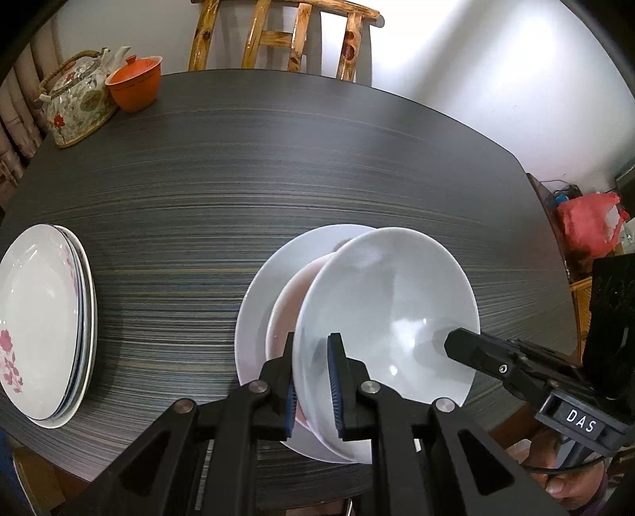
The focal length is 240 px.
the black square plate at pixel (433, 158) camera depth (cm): black square plate not found
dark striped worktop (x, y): (246, 174)
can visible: no
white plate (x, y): (277, 278)
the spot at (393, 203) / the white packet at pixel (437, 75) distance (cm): no white packet in view
